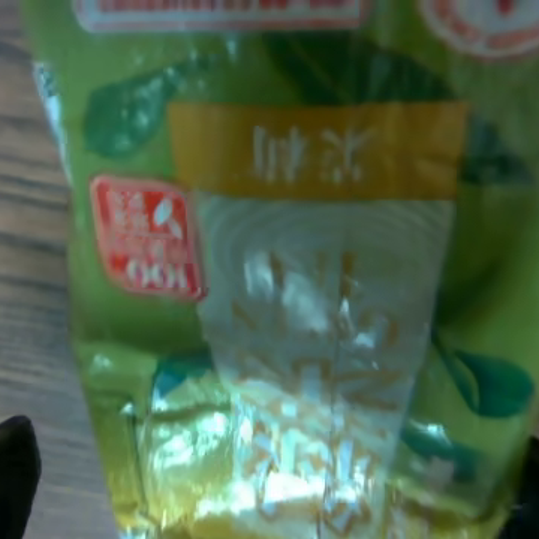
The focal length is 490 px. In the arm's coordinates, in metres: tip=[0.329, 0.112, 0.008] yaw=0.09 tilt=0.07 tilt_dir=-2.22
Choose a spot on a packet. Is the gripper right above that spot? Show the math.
Packet: pixel (334, 154)
Where the gripper would land: (257, 396)
Gap right in the image ≈ 0.010 m
Gap up in the image ≈ 0.059 m
Image right, in the arm's axes = (cos(yaw), sin(yaw)) = (cos(0.09), sin(0.09)) = (0.996, 0.090)
Image up, in the arm's axes = (-sin(yaw), cos(yaw)) = (-0.090, 0.996)
Move = gap right * image right + gap up * image up = 0.010 * (0.996, 0.090) + 0.059 * (-0.090, 0.996) = (0.005, 0.060) m
Goal = tip + move = (0.329, 0.112) + (0.005, 0.060) = (0.334, 0.172) m
Distance to move = sqrt(0.005^2 + 0.060^2) = 0.060 m
Lined up (within 0.02 m)? 0.060 >= 0.02, so no
